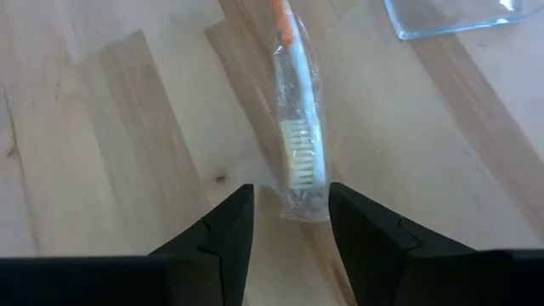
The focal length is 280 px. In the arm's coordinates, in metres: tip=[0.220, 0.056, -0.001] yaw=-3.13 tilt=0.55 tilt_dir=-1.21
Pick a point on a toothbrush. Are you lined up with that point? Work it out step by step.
Toothbrush: at (301, 130)
Going straight down, the gripper lands at: (299, 197)
Offset right in the picture: about 0.001 m
Offset up in the picture: about 0.029 m
Picture right, in the arm's axes = (cos(yaw), sin(yaw)) = (cos(-3.13), sin(-3.13)) = (-1.000, -0.012)
Picture up, in the arm's axes = (-sin(yaw), cos(yaw)) = (0.012, -1.000)
Move = offset right * picture right + offset up * picture up = 0.001 * (-1.000, -0.012) + 0.029 * (0.012, -1.000) = (-0.001, -0.029) m
Target = tip + move = (0.220, 0.056) + (-0.001, -0.029) = (0.219, 0.027) m
Distance to move = sqrt((-0.001)^2 + (-0.029)^2) = 0.029 m
Lined up (within 0.02 m)? 0.029 >= 0.02, so no
